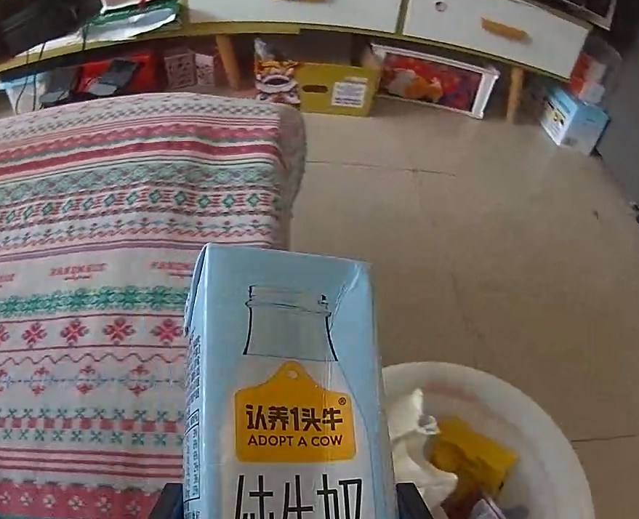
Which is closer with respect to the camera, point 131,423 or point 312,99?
point 131,423

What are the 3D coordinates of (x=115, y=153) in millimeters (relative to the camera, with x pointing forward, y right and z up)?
(350, -169, 99)

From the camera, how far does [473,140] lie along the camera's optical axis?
1.08 metres

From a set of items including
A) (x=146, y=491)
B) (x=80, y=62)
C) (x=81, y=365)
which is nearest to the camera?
(x=146, y=491)

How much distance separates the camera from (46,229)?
287 mm

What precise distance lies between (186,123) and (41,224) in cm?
15.9

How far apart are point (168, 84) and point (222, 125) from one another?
2.829 ft

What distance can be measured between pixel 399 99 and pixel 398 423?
1096 mm

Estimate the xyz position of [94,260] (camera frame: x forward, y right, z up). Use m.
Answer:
(0.267, -0.145, 0.006)

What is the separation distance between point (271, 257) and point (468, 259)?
72.5 centimetres

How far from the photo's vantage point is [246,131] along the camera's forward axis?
394 millimetres

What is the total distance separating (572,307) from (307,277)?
2.601ft

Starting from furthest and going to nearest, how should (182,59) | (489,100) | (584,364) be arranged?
(489,100) > (182,59) > (584,364)

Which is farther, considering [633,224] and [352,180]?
[633,224]

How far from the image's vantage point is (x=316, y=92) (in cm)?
101.9

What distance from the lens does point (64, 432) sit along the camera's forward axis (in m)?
0.19

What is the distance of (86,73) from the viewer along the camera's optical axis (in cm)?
95.5

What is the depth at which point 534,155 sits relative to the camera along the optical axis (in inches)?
43.38

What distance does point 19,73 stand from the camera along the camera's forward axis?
94.4 centimetres

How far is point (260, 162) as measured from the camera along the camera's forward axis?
1.184 ft

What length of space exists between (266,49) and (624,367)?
1.02 meters

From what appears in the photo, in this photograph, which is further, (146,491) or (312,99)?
(312,99)

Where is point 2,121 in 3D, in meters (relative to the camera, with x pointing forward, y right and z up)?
(0.402, -0.345, 0.184)
